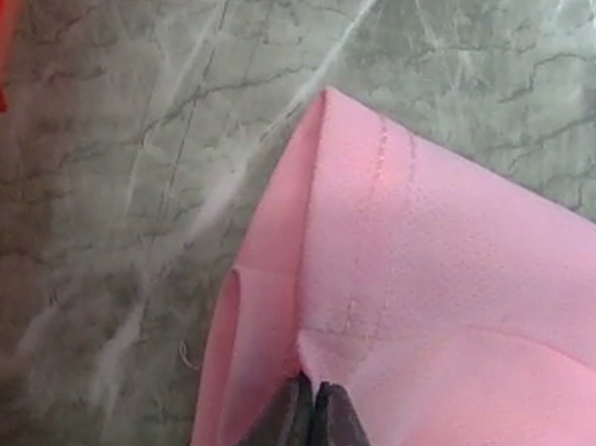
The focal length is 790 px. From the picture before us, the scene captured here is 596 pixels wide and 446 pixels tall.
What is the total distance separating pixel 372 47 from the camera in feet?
0.606

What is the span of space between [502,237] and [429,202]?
0.019 m

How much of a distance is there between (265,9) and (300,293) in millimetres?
63

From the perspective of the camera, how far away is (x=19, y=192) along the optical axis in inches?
6.29

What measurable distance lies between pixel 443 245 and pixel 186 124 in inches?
2.43

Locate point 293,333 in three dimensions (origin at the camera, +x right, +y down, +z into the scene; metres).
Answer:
(-0.001, 0.024, 0.168)

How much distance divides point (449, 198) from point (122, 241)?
7.2cm

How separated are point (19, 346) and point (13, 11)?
80mm

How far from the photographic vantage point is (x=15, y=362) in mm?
155

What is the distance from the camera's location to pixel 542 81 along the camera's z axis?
0.196 metres

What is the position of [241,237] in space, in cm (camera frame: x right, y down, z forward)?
(-1.2, 0.3, 17.0)

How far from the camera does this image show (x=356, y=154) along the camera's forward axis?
0.581 feet

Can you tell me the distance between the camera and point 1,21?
0.089m

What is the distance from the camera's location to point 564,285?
0.602ft

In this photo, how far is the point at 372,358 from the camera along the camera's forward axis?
173 millimetres

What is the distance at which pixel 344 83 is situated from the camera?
18.2 cm

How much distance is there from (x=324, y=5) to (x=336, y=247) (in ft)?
0.181

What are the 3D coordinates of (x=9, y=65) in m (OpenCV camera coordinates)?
(-0.057, -0.031, 0.163)
